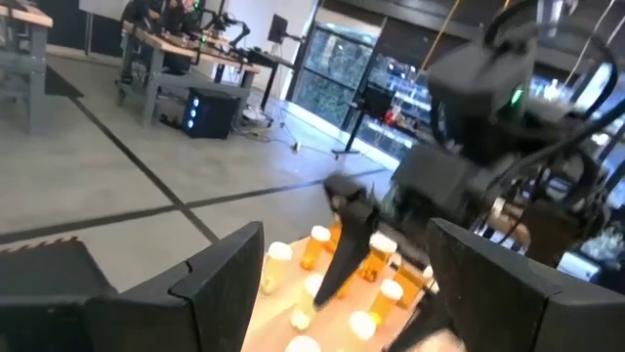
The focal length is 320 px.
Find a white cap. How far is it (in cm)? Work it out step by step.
Position in the image: (361, 321)
Endpoints: (352, 314), (372, 335)
Apparent span = √((372 - 352)² + (335 - 314)²) = 29 px
Physical span ≈ 2.7 cm
Distance = focal length · physical span / apparent span = 320 · 2.7 / 29 = 29.8 cm
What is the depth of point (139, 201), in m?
2.11
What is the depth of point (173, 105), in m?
3.49
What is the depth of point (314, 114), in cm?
538.1
